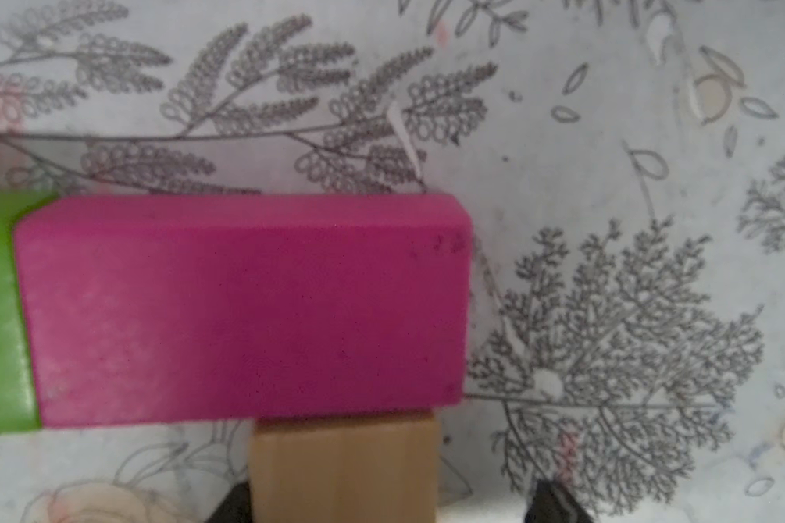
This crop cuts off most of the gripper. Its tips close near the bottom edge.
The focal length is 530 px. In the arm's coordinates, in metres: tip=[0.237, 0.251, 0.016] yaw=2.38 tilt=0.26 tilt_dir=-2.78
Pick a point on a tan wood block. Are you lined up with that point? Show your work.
Tan wood block: pixel (339, 474)
Spot straight below the gripper: (400, 512)
Error right in the image ~ -0.011 m
Error up in the image ~ 0.016 m
Image right, in the arm's axes = (cos(yaw), sin(yaw)) = (cos(2.38), sin(2.38)) = (-0.724, 0.690)
Image up, in the arm's axes = (-sin(yaw), cos(yaw)) = (-0.690, -0.724)
Move = error right * image right + error up * image up = -0.011 * (-0.724, 0.690) + 0.016 * (-0.690, -0.724) = (-0.003, -0.019) m
Goal = tip + move = (0.237, 0.251) + (-0.003, -0.019) = (0.234, 0.232) m
Length of the move = sqrt((-0.003)**2 + (-0.019)**2) = 0.019 m
Lined up (within 0.02 m)? 0.019 < 0.02, so yes
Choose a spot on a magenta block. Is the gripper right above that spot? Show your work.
Magenta block: pixel (204, 307)
Spot straight below the gripper: (400, 512)
Error right in the image ~ -0.029 m
Error up in the image ~ 0.043 m
Image right, in the arm's axes = (cos(yaw), sin(yaw)) = (cos(2.38), sin(2.38)) = (-0.724, 0.690)
Image up, in the arm's axes = (-sin(yaw), cos(yaw)) = (-0.690, -0.724)
Move = error right * image right + error up * image up = -0.029 * (-0.724, 0.690) + 0.043 * (-0.690, -0.724) = (-0.009, -0.051) m
Goal = tip + move = (0.237, 0.251) + (-0.009, -0.051) = (0.228, 0.200) m
Length of the move = sqrt((-0.009)**2 + (-0.051)**2) = 0.052 m
Lined up (within 0.02 m)? 0.052 >= 0.02, so no
